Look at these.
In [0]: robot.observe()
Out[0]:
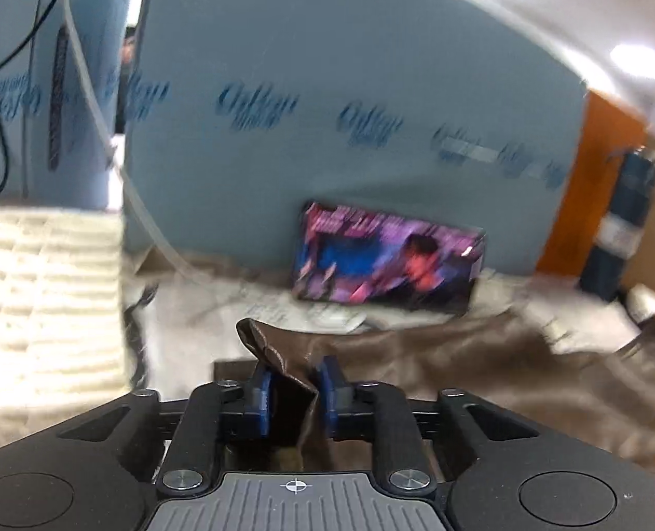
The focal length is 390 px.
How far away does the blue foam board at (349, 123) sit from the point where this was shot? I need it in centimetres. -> 25.6 centimeters.
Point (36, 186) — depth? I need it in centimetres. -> 21.6 centimeters.
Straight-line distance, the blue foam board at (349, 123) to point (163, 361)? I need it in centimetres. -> 19.3 centimeters.
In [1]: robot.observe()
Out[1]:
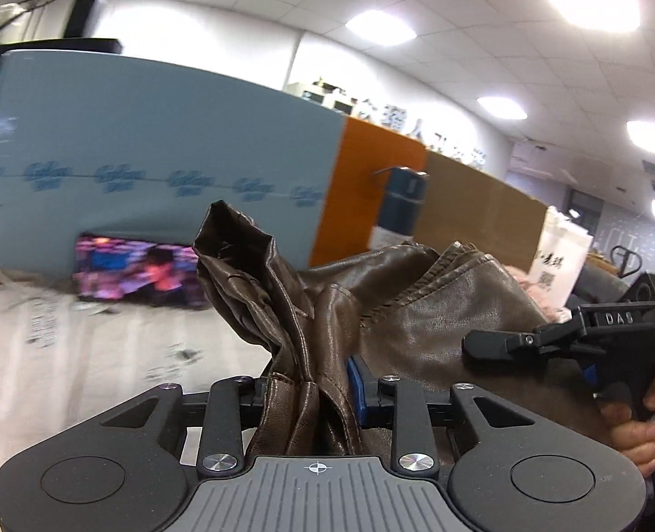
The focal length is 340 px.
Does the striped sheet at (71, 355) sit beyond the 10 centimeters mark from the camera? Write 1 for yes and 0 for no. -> 1
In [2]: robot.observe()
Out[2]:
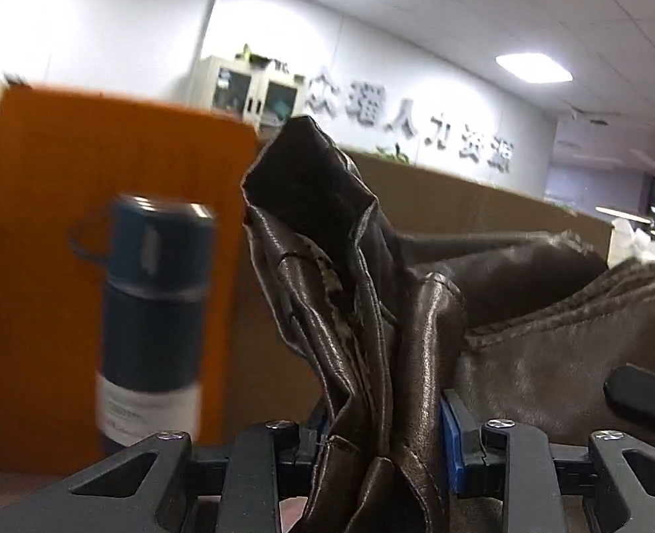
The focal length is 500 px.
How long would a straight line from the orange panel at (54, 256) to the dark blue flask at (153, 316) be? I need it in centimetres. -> 10.7 centimeters.
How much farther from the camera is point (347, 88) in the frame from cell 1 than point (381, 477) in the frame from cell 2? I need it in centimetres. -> 372.8 centimeters.
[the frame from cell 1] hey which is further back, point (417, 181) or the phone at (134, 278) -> Point (417, 181).
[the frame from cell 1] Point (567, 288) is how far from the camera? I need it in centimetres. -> 79.6 centimeters.
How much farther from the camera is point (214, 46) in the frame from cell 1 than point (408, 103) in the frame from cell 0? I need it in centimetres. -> 277.0 centimeters.
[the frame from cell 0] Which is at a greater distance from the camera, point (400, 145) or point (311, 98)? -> Point (400, 145).
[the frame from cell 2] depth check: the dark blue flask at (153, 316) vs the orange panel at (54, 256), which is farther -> The orange panel.
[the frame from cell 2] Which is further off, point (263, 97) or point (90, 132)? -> Point (263, 97).
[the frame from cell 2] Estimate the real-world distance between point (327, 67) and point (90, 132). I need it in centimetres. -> 402.6 centimeters.
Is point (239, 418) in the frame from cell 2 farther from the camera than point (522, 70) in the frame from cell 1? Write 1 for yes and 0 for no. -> 0
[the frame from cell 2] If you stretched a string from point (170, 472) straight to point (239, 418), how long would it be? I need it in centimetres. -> 30.9 centimeters.
